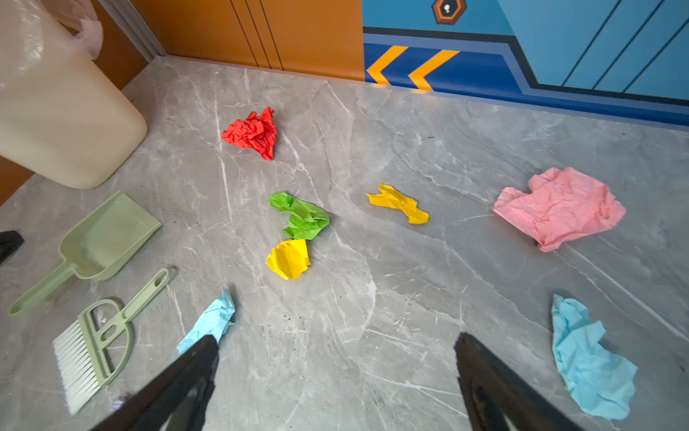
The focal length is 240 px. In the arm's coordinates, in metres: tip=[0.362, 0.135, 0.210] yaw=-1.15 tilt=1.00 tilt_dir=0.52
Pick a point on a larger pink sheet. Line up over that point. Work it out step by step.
Larger pink sheet: pixel (559, 207)
Where the gripper would land: (363, 352)
Error right in the picture ≈ 0.233 m
Error up in the picture ≈ 0.131 m
Picture right, in the arm's axes = (cos(yaw), sin(yaw)) = (cos(-1.15), sin(-1.15)) = (0.408, -0.913)
Picture up, in the arm's axes = (-sin(yaw), cos(yaw)) = (0.913, 0.408)
Move = error right × picture right + error up × picture up = 0.233 × (0.408, -0.913) + 0.131 × (0.913, 0.408) = (0.215, -0.159) m
New position = tip + move = (0.362, 0.135) + (0.215, -0.159) = (0.577, -0.024) m
Distance to move = √(0.215² + (-0.159)²) = 0.267 m
Already lined up (within 0.02 m)? 0.267 ≥ 0.02, so no
